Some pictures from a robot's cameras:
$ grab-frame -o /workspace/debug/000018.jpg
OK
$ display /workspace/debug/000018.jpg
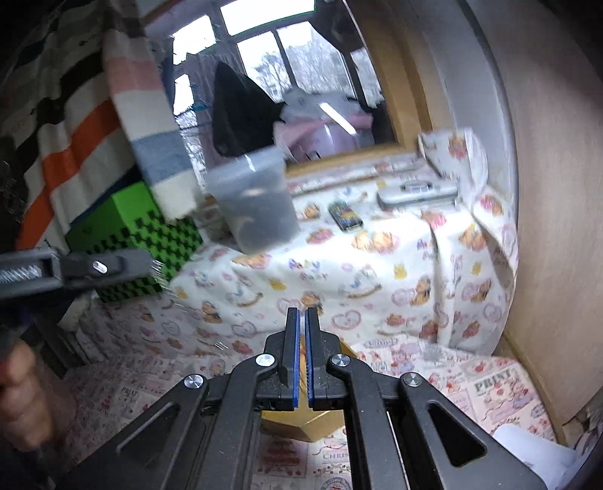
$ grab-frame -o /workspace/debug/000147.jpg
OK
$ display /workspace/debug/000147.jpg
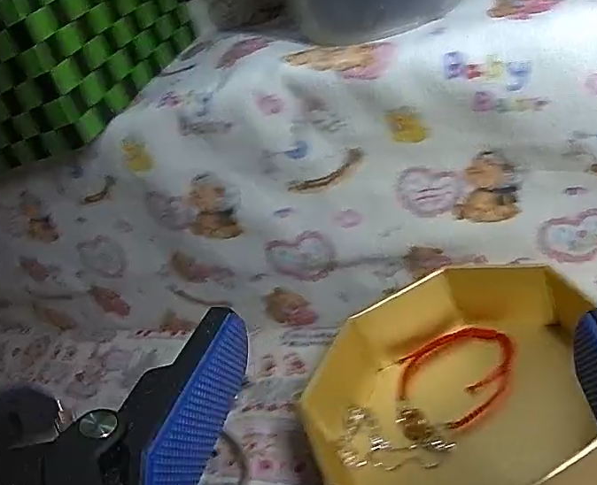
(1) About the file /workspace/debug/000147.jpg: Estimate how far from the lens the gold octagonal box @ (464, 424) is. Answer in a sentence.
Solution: From the lens, the gold octagonal box @ (464, 424) is about 214 mm away.
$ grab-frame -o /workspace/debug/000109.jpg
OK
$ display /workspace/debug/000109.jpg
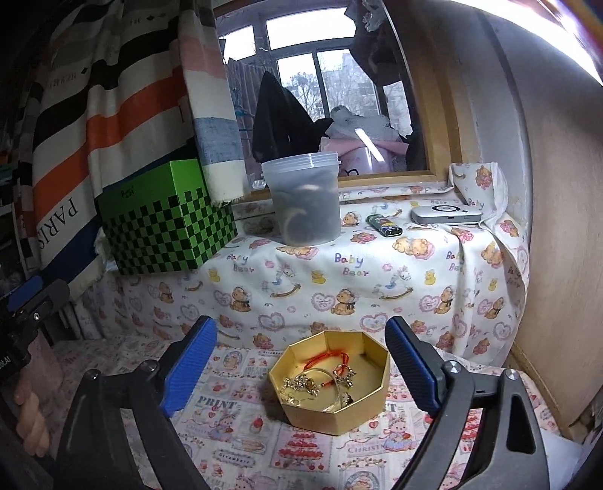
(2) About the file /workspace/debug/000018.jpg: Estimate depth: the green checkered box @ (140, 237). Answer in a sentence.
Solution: Measured from the camera, the green checkered box @ (140, 237) is 223 mm away.
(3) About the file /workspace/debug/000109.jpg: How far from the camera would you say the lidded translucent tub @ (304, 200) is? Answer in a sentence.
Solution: By my estimate, the lidded translucent tub @ (304, 200) is 254 mm from the camera.
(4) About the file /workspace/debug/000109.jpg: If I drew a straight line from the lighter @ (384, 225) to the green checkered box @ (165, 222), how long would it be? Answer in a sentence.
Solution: Going straight from the lighter @ (384, 225) to the green checkered box @ (165, 222) covers 267 mm.
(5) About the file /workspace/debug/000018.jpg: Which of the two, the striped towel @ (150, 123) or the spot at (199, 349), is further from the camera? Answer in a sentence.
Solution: Between the striped towel @ (150, 123) and the spot at (199, 349), the one lying at greater depth is the spot at (199, 349).
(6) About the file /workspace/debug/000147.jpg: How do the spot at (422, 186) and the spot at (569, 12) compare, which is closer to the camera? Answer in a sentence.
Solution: Looking at the spot at (422, 186) and the spot at (569, 12), what sits nearer the lens is the spot at (569, 12).
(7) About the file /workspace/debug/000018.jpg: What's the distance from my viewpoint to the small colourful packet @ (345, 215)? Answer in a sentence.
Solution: The distance from the camera to the small colourful packet @ (345, 215) is 253 mm.
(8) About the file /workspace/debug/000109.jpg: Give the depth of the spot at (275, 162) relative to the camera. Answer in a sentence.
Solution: The camera sees the spot at (275, 162) at a depth of 242 mm.
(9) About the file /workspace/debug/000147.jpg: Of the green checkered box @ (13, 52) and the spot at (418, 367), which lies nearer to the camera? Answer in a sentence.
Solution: Between the spot at (418, 367) and the green checkered box @ (13, 52), the nearer to the camera turns out to be the green checkered box @ (13, 52).
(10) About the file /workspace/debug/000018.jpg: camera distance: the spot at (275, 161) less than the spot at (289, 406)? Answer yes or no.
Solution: No
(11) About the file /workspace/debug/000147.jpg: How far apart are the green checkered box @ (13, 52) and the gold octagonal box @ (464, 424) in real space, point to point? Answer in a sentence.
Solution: The straight-line distance between the green checkered box @ (13, 52) and the gold octagonal box @ (464, 424) is 255 mm.
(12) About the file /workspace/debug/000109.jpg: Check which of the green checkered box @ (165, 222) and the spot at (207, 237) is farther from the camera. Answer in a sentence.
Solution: Between the spot at (207, 237) and the green checkered box @ (165, 222), the one that lies farther from the camera is the spot at (207, 237).
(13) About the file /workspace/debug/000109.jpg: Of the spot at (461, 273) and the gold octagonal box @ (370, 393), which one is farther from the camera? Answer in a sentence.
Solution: Of the gold octagonal box @ (370, 393) and the spot at (461, 273), the more remote from the camera is the spot at (461, 273).
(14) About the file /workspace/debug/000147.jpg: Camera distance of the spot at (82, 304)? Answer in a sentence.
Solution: The spot at (82, 304) sits 361 mm from the camera.
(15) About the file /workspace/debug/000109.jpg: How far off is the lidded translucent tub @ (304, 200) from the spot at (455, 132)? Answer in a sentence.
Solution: The spot at (455, 132) and the lidded translucent tub @ (304, 200) are 290 mm apart.
